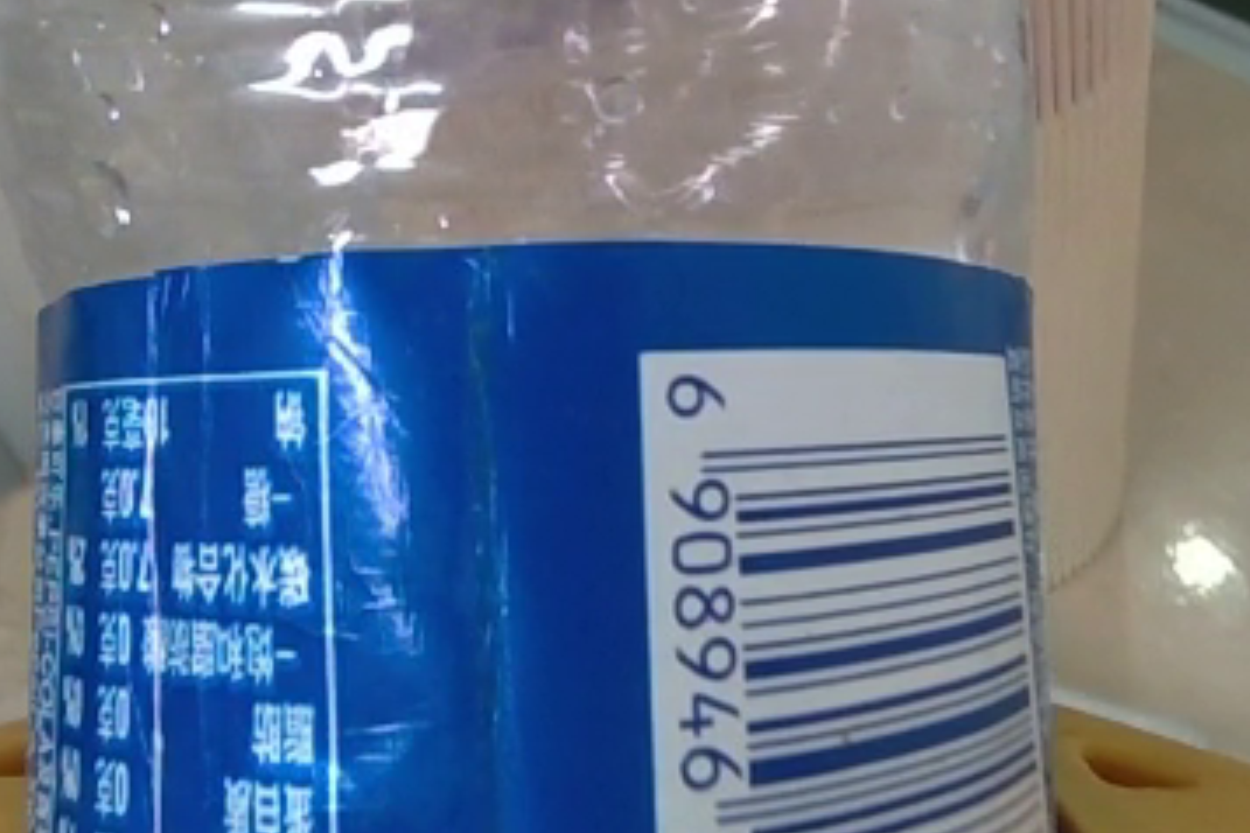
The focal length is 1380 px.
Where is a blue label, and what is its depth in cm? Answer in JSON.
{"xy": [537, 691], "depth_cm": 5.5}
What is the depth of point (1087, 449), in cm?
44.1
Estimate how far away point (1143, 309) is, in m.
0.57
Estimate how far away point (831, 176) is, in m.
0.06
